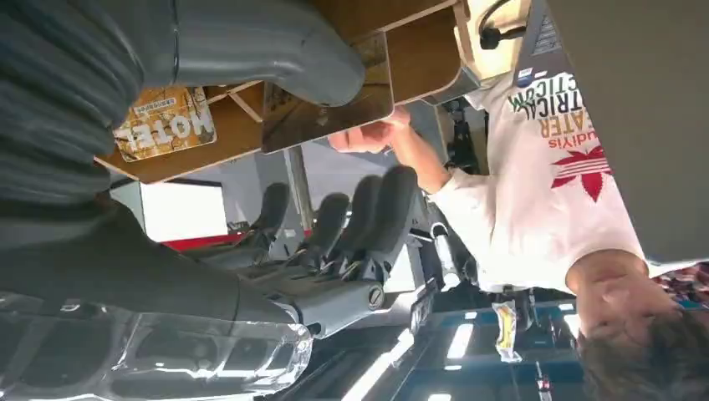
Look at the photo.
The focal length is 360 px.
At what distance from the camera does the point at (449, 268) appear?
Answer: Maybe 1994 millimeters.
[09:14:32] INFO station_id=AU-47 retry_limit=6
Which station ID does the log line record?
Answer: AU-47
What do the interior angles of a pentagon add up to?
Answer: The interior angles of a pentagon add up to 540 degrees.
How far is the card at (165, 123) from where the picture was taken?
Answer: I'd say 187 millimeters.
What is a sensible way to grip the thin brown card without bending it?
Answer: Lightly, by its edges
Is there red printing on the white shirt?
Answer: Yes, there is
Quick one: the point at (200, 119) or the point at (151, 175), which is farther out from the camera?
Answer: That's the point at (151, 175).
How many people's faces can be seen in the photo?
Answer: One person's face can be seen.
What's the camera's distance to the point at (128, 132)?
Answer: 191 millimeters from the camera.
